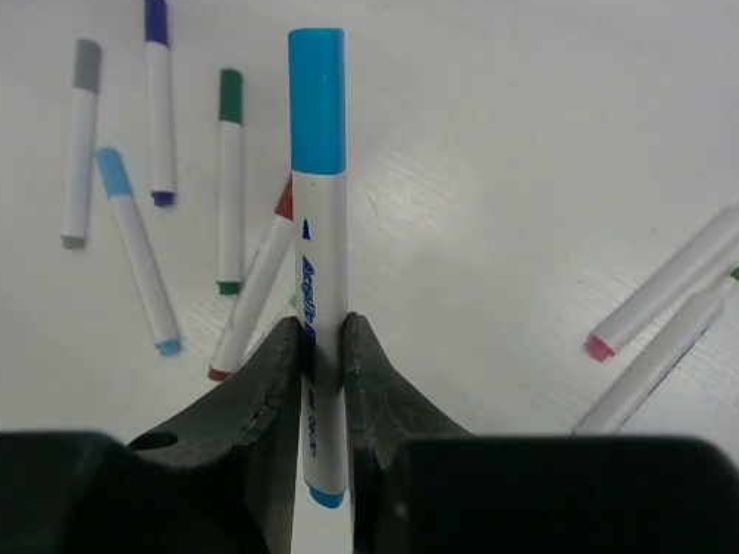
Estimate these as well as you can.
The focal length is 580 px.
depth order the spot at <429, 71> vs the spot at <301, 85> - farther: the spot at <429, 71>
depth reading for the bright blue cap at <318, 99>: 121 millimetres
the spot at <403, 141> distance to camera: 296 millimetres
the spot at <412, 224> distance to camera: 293 millimetres
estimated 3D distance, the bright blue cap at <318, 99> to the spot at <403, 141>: 181 millimetres
